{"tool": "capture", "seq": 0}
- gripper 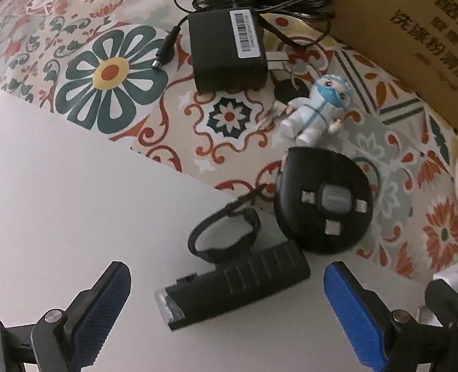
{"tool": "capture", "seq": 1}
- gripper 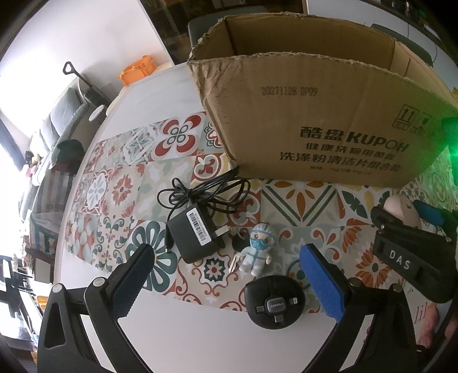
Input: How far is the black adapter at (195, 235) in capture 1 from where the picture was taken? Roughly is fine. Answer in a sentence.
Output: From where the picture was taken, the black adapter at (195, 235) in capture 1 is about 169 millimetres away.
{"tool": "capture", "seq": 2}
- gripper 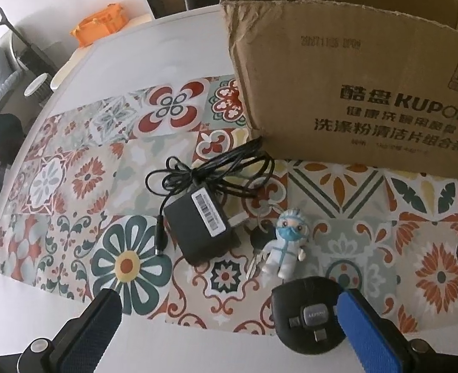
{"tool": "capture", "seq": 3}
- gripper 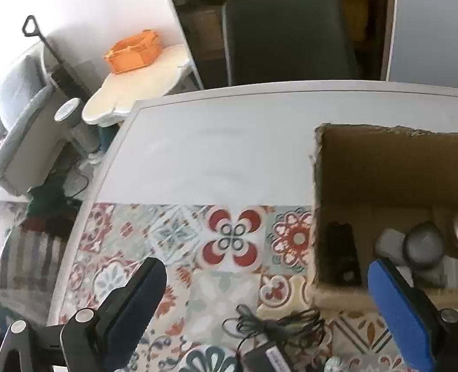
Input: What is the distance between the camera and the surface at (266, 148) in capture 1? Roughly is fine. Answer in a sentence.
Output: The camera's distance to the surface at (266, 148) in capture 1 comes out to 144 millimetres.
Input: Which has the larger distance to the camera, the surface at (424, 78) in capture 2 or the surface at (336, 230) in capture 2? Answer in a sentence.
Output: Of the surface at (424, 78) in capture 2 and the surface at (336, 230) in capture 2, the camera is farther from the surface at (336, 230) in capture 2.
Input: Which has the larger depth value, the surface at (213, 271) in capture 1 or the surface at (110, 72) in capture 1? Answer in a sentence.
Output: Of the surface at (213, 271) in capture 1 and the surface at (110, 72) in capture 1, the one sitting further away is the surface at (110, 72) in capture 1.
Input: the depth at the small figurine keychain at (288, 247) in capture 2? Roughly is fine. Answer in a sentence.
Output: The camera is separated from the small figurine keychain at (288, 247) in capture 2 by 177 millimetres.
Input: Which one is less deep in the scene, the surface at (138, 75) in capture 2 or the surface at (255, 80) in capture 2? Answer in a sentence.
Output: For the surface at (138, 75) in capture 2 versus the surface at (255, 80) in capture 2, closer to the camera is the surface at (255, 80) in capture 2.
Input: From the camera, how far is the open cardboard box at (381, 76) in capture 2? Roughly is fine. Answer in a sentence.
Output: The camera's distance to the open cardboard box at (381, 76) in capture 2 comes out to 128 millimetres.
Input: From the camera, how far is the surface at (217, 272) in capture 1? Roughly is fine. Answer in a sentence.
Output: The surface at (217, 272) in capture 1 sits 177 millimetres from the camera.
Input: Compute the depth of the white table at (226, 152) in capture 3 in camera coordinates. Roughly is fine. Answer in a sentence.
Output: From the lens, the white table at (226, 152) in capture 3 is about 461 millimetres away.
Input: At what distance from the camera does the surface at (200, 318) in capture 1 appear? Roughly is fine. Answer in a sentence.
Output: The surface at (200, 318) in capture 1 appears at a camera distance of 159 millimetres.
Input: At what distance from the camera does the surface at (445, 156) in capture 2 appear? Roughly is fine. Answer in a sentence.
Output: The image puts the surface at (445, 156) in capture 2 at a depth of 167 millimetres.
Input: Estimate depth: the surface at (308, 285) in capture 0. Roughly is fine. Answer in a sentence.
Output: The camera is separated from the surface at (308, 285) in capture 0 by 132 millimetres.
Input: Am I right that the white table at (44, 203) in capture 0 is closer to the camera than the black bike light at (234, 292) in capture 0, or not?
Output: no
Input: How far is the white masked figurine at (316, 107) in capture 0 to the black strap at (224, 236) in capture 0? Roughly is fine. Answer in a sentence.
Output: In the real scene, the white masked figurine at (316, 107) in capture 0 and the black strap at (224, 236) in capture 0 are separated by 88 millimetres, point to point.
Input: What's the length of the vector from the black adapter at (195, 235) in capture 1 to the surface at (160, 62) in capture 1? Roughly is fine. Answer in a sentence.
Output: The Euclidean distance from the black adapter at (195, 235) in capture 1 to the surface at (160, 62) in capture 1 measures 1633 millimetres.
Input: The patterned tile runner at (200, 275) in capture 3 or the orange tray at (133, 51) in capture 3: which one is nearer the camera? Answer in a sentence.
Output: The nearer to the camera, of the patterned tile runner at (200, 275) in capture 3 and the orange tray at (133, 51) in capture 3, is the patterned tile runner.
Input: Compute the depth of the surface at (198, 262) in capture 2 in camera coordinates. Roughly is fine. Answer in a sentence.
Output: The surface at (198, 262) in capture 2 lies at roughly 189 millimetres from the camera.
